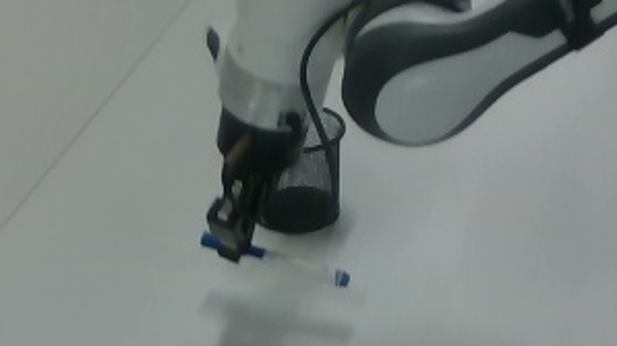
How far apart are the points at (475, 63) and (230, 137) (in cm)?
23.9
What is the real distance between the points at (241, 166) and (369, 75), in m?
0.193
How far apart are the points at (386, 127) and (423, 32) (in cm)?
7.0
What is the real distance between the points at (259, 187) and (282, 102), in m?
0.111
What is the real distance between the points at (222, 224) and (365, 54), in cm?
23.3
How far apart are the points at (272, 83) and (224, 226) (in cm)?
14.2
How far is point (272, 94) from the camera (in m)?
0.971
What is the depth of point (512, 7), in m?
0.835
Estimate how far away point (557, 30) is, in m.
0.840
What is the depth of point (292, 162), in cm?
104.5
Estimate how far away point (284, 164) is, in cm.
103.9
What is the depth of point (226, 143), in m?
1.036
